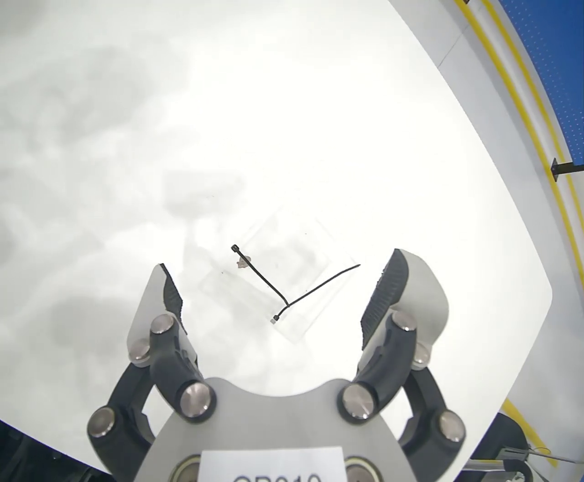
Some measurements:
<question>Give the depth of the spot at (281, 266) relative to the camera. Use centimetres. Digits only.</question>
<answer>22.4</answer>
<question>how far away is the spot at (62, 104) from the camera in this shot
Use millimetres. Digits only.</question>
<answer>154</answer>
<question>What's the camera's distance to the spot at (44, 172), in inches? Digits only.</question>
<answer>6.1</answer>
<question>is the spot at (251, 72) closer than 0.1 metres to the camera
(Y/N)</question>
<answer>N</answer>
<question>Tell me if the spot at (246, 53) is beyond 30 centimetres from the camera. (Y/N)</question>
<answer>N</answer>
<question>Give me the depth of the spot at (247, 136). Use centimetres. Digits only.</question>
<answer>20.3</answer>
